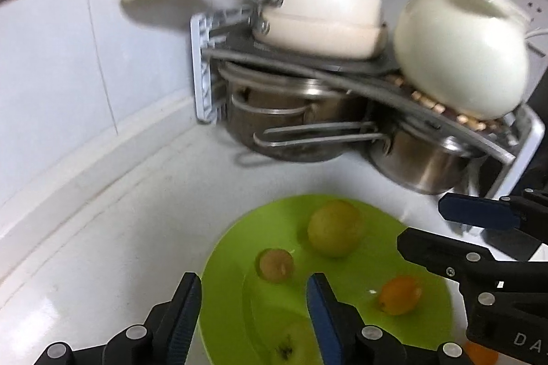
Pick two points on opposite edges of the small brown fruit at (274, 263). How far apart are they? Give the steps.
Actual span ≈ 2.8 cm
Edge pixels: (274, 248), (274, 283)
Span in pixels = 283 - 248 = 35 px
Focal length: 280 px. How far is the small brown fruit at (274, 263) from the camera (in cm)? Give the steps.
Distance = focal length * actual span / span in pixels = 280 * 2.8 / 35 = 22.4 cm
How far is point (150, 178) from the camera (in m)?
0.33
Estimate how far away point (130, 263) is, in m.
0.24
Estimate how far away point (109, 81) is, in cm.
26.3
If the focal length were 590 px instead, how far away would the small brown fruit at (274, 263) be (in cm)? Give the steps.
Distance = focal length * actual span / span in pixels = 590 * 2.8 / 35 = 47.2 cm
